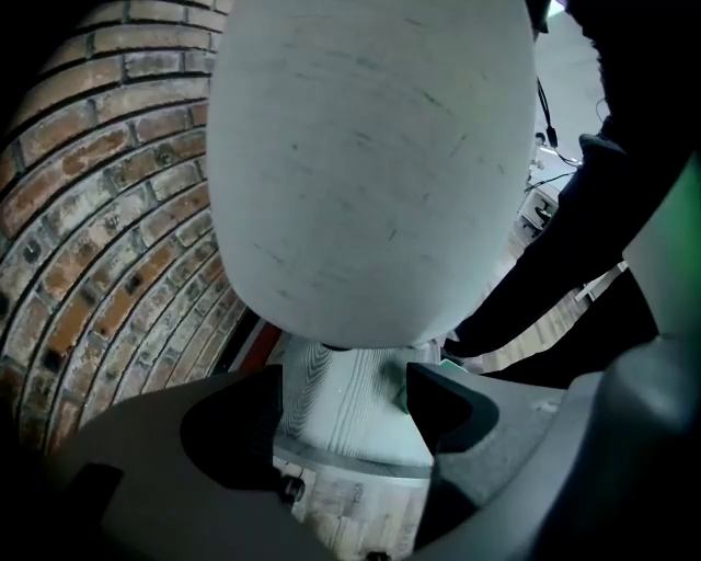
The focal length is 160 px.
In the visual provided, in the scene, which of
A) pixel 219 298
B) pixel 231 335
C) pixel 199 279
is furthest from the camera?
pixel 231 335

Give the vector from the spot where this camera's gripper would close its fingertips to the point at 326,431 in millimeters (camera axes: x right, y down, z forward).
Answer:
(-40, 147, 69)

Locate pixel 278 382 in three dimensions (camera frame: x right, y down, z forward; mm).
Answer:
(-38, 53, 76)

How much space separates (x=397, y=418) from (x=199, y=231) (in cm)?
53.5

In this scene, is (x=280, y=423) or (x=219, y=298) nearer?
(x=280, y=423)

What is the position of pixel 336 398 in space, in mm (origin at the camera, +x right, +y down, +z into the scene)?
(-20, 166, 210)

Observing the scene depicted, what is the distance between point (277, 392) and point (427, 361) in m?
0.26

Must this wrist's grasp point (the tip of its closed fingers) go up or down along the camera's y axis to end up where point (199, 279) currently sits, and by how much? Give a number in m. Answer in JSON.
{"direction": "up", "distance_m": 0.061}

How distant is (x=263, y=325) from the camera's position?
8.38 inches

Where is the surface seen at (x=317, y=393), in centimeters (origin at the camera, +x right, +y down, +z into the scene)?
(-4.8, 16.0, 21.1)

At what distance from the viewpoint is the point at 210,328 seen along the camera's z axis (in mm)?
392

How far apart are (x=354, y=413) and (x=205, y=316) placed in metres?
0.45

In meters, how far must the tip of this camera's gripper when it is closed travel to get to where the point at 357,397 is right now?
0.15

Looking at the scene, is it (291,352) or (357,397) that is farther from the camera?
(291,352)

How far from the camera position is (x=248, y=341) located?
192 millimetres

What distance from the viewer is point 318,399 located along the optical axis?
206 mm

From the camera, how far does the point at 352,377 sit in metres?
0.23

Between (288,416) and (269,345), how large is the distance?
11.0 cm

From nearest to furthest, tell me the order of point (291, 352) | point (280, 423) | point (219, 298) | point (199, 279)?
1. point (280, 423)
2. point (291, 352)
3. point (199, 279)
4. point (219, 298)

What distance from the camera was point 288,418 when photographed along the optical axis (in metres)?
0.18

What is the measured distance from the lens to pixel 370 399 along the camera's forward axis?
0.699 feet

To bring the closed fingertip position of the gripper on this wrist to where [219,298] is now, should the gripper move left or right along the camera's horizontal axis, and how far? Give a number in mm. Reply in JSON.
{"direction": "left", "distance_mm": 393}

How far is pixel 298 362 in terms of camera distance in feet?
0.78

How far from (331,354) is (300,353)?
4.9cm

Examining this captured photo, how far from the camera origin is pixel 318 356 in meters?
0.25

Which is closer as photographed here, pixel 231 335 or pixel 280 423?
pixel 280 423

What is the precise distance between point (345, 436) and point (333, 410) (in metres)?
0.04
